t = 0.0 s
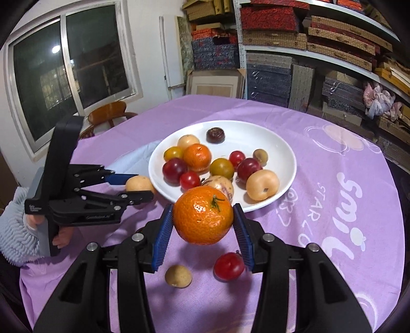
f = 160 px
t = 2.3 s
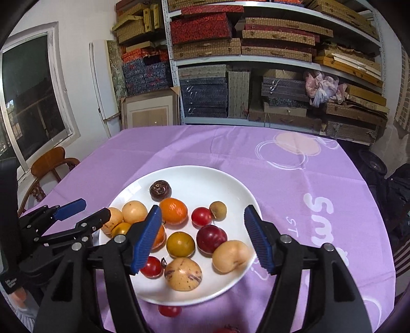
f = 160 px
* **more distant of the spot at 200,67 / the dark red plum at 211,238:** spot at 200,67
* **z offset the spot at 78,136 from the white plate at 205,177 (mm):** 760
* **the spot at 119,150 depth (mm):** 517
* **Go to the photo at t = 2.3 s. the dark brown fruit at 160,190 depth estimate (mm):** 283
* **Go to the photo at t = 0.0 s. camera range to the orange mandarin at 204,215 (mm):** 99
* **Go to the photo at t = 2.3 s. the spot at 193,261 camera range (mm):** 166
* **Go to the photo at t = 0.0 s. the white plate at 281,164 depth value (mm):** 250
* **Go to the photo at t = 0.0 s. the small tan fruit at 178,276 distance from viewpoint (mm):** 134
